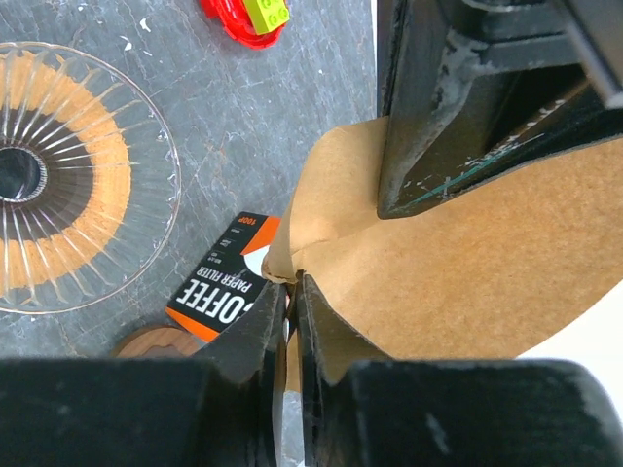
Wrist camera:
- depth reading for pixel (x=264, y=250): 406 millimeters.
- the round wooden disc at (x=158, y=342) observed depth: 382 millimeters.
- pixel (x=159, y=414)/pixel (x=299, y=69) closer to camera: Pixel (x=159, y=414).
- closer: pixel (x=29, y=341) or pixel (x=622, y=117): Pixel (x=622, y=117).
- pixel (x=437, y=239) camera distance: 152 millimeters.
- viewer distance to pixel (x=426, y=307): 149 millimeters.
